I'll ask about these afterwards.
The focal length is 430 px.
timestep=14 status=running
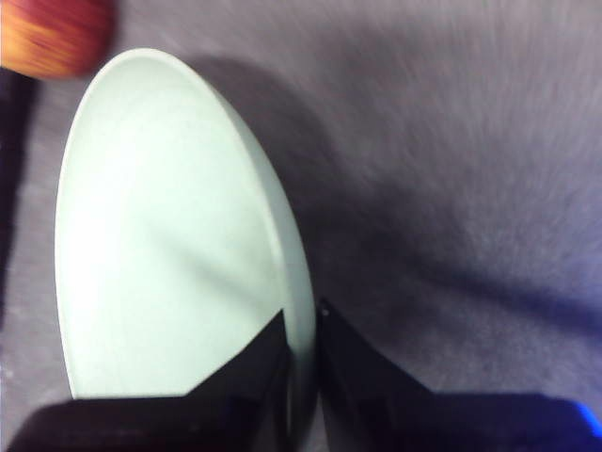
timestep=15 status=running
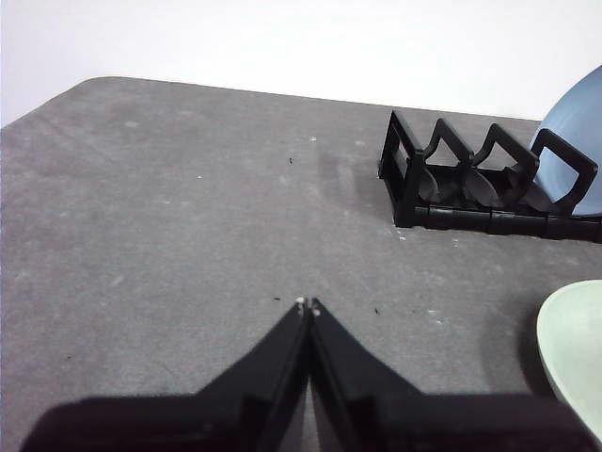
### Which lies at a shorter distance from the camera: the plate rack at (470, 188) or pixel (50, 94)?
The plate rack at (470, 188)

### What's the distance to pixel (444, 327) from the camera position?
Approximately 305 millimeters

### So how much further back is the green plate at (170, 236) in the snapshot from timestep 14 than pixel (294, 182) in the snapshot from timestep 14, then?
Approximately 27 millimeters

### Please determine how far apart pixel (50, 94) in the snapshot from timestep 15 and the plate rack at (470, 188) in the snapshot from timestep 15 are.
Approximately 702 millimeters

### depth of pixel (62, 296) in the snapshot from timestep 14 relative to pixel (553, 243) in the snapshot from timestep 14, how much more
Approximately 112 millimeters

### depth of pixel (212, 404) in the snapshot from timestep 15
Approximately 56 millimeters

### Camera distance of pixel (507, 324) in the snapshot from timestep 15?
Approximately 314 millimeters

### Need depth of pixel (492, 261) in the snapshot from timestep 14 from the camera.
Approximately 139 millimeters

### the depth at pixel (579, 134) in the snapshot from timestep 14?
Approximately 126 millimeters

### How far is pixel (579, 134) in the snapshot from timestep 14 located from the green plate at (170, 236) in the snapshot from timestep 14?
Approximately 167 millimeters

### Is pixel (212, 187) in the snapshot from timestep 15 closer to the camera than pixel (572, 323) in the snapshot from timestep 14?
Nope

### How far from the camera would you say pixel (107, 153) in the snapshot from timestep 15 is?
Approximately 479 millimeters

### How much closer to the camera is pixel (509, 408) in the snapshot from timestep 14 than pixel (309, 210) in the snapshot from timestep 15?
367 millimeters

